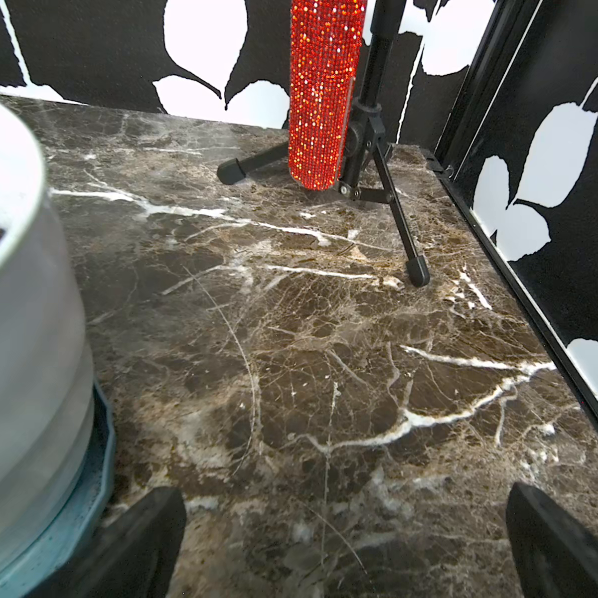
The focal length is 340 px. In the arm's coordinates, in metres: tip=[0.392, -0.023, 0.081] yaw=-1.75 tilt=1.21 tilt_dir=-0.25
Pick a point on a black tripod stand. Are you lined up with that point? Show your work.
Black tripod stand: at (367, 146)
Spot straight below the gripper: (313, 546)
Gap right in the image: about 0.020 m
Gap up in the image: about 0.234 m
Image right, in the arm's axes = (cos(yaw), sin(yaw)) = (cos(-1.75), sin(-1.75)) = (-0.178, -0.984)
Image up, in the arm's axes = (-sin(yaw), cos(yaw)) = (0.984, -0.178)
Move = gap right * image right + gap up * image up = 0.020 * (-0.178, -0.984) + 0.234 * (0.984, -0.178) = (0.227, -0.061) m
New position = tip + move = (0.392, -0.023) + (0.227, -0.061) = (0.619, -0.084) m
Distance to move = sqrt(0.227^2 + (-0.061)^2) = 0.235 m
Lined up (within 0.02 m)? 0.235 >= 0.02, so no
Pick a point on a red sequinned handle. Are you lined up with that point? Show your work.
Red sequinned handle: at (327, 21)
Spot straight below the gripper: (313, 546)
Gap right in the image: about -0.021 m (as if seen from straight overhead; perspective puts the point's pixel right of the landing spot)
Gap up in the image: about 0.180 m
Image right, in the arm's axes = (cos(yaw), sin(yaw)) = (cos(-1.75), sin(-1.75)) = (-0.178, -0.984)
Image up, in the arm's axes = (-sin(yaw), cos(yaw)) = (0.984, -0.178)
Move = gap right * image right + gap up * image up = -0.021 * (-0.178, -0.984) + 0.180 * (0.984, -0.178) = (0.181, -0.011) m
New position = tip + move = (0.392, -0.023) + (0.181, -0.011) = (0.573, -0.034) m
Distance to move = sqrt(0.181^2 + (-0.011)^2) = 0.181 m
Lined up (within 0.02 m)? 0.181 >= 0.02, so no
